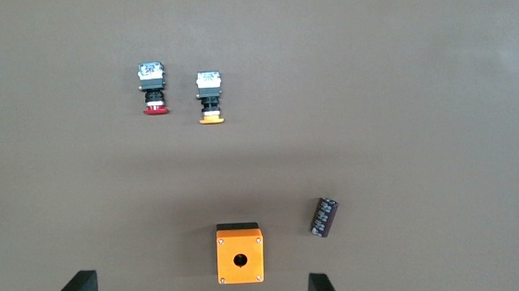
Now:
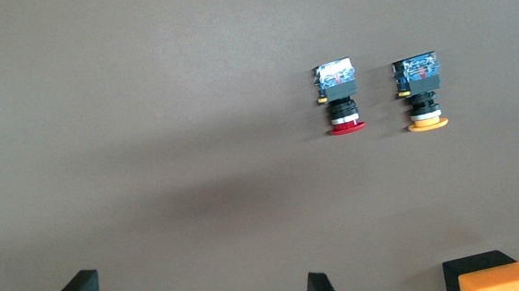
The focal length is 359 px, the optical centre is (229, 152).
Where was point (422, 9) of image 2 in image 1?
[223, 42]
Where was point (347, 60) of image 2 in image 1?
[158, 64]
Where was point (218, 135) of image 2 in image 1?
[69, 98]
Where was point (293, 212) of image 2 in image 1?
[114, 165]
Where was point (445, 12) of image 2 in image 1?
[238, 48]
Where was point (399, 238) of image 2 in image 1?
[187, 199]
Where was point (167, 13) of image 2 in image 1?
[48, 5]
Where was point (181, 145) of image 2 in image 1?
[42, 99]
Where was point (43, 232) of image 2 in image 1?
out of view
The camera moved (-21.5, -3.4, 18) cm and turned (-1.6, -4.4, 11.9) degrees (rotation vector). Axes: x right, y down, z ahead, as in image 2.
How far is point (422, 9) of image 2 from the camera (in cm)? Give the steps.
Same point in image 1: (223, 42)
Lens distortion: small
With the camera's turn undone = (223, 42) rotated by (1.6, 4.4, -11.9) degrees = (227, 32)
Shift in x = 227 − 422 = -195 px
Pixels from centre = 227 − 229 = -2 px
Depth = (focal length × move right − pixels from centre × move ahead) ÷ shift = (359 × (-21.5) − (-2) × 18) ÷ (-195) = (-7718.5 − (-36)) ÷ (-195) = -7682.5 ÷ (-195) = 39.4 cm
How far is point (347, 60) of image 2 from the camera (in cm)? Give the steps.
Same point in image 1: (158, 64)
Lens distortion: small
With the camera's turn undone = (158, 64) rotated by (1.6, 4.4, -11.9) degrees = (168, 68)
Shift in x = 168 − 347 = -179 px
Pixels from centre = 168 − 229 = -61 px
Depth = (focal length × move right − pixels from centre × move ahead) ÷ shift = (359 × (-21.5) − (-61) × 18) ÷ (-179) = (-7718.5 − (-1098)) ÷ (-179) = -6620.5 ÷ (-179) = 37.0 cm
